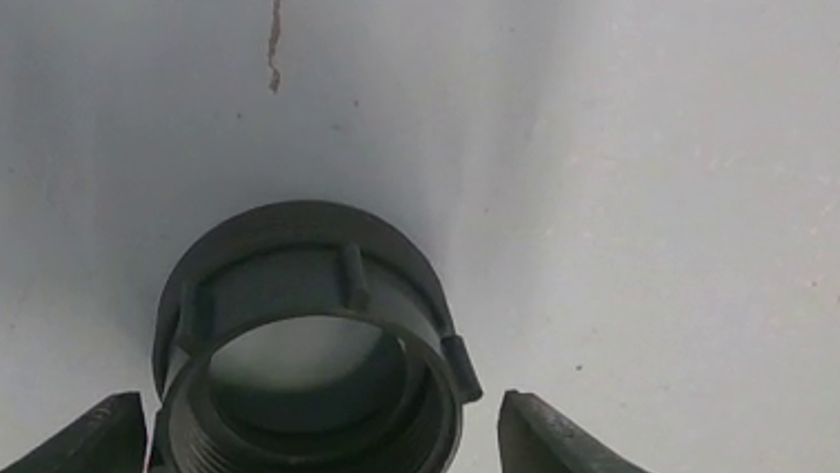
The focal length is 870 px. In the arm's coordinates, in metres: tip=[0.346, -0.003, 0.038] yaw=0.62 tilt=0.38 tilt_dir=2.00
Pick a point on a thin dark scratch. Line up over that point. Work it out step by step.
Thin dark scratch: at (276, 21)
Going straight down, the gripper lands at: (315, 340)
Gap right in the picture ≈ -0.005 m
Gap up in the picture ≈ 0.058 m
Picture right, in the arm's axes = (cos(yaw), sin(yaw)) = (cos(0.62), sin(0.62)) = (0.814, 0.581)
Picture up, in the arm's axes = (-sin(yaw), cos(yaw)) = (-0.581, 0.814)
Move = gap right * picture right + gap up * picture up = -0.005 * (0.814, 0.581) + 0.058 * (-0.581, 0.814) = (-0.038, 0.044) m
Goal = tip + move = (0.346, -0.003) + (-0.038, 0.044) = (0.308, 0.041) m
Length of the move = sqrt((-0.038)^2 + 0.044^2) = 0.058 m
Lined up before the move (within 0.02 m)? 0.058 >= 0.02, so no
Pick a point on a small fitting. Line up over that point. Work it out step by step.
Small fitting: at (310, 396)
Going straight down, the gripper lands at: (315, 340)
Gap right in the picture ≈ -0.002 m
Gap up in the picture ≈ -0.012 m
Picture right, in the arm's axes = (cos(yaw), sin(yaw)) = (cos(0.62), sin(0.62)) = (0.814, 0.581)
Picture up, in the arm's axes = (-sin(yaw), cos(yaw)) = (-0.581, 0.814)
Move = gap right * picture right + gap up * picture up = -0.002 * (0.814, 0.581) + (-0.012) * (-0.581, 0.814) = (0.005, -0.011) m
Goal = tip + move = (0.346, -0.003) + (0.005, -0.011) = (0.351, -0.014) m
Length of the move = sqrt(0.005^2 + (-0.011)^2) = 0.012 m
Lined up before the move (within 0.02 m)? 0.012 < 0.02, so yes
